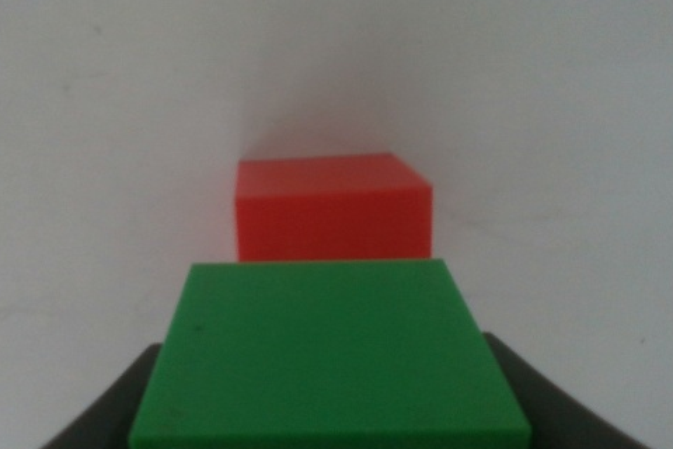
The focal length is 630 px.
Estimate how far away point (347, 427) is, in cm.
7.9
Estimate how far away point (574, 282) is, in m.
0.22
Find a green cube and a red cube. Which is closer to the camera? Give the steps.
Green cube: at (328, 369), depth ≈ 9.0 cm
Red cube: at (332, 206), depth ≈ 16.3 cm
Comparison: 9.0 < 16.3
Closer to the camera: green cube
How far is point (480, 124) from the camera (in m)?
0.21
